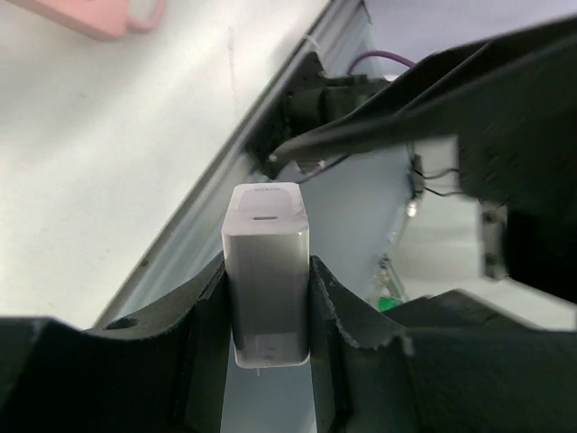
Measure the white charger near x=265, y=227 to the pink power strip near x=105, y=20, straight line. A rough figure will do. Don't use digits.
Twenty-six centimetres.

Jaw opening for the white charger? A rough figure will do. Don't use digits.
Three centimetres.

How long is the white charger? A rough figure will do. Don't use digits.
Seven centimetres.

Figure out whether the pink power strip or the white charger is nearer the camera.
The white charger.

